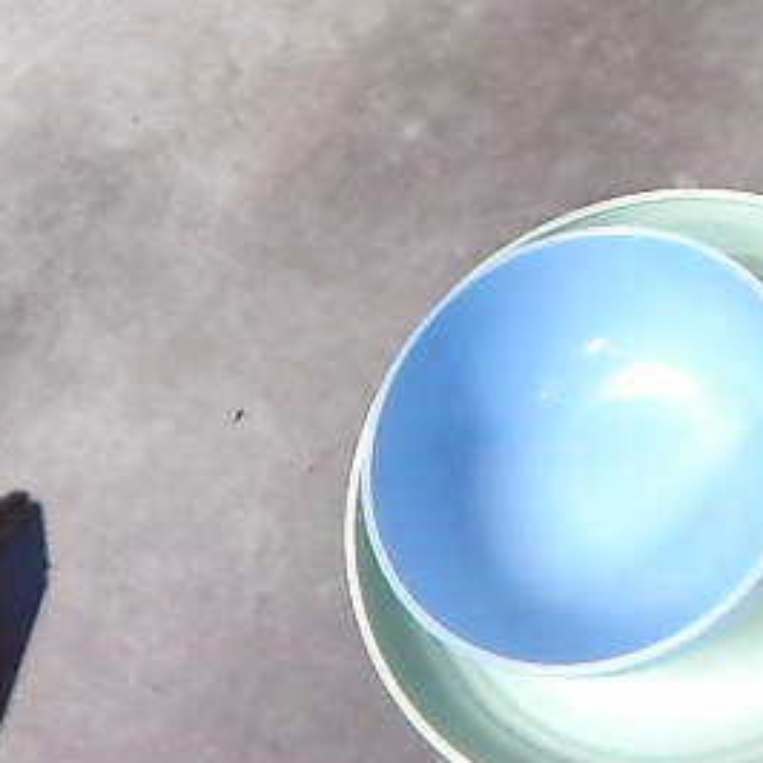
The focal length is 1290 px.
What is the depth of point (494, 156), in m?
0.512
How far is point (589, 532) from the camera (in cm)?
40.7
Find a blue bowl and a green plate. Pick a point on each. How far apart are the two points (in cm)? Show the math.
Blue bowl: pixel (595, 423), depth ≈ 42.9 cm
Green plate: pixel (709, 732), depth ≈ 36.8 cm
Offset in the image plane ≈ 8.3 cm
Depth offset = 42.9 − 36.8 = 6.1 cm
Straight-line distance = √(offset in the image plane² + depth offset²) = √(8.3² + 6.1²) = 10.3 cm
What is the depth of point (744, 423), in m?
0.410
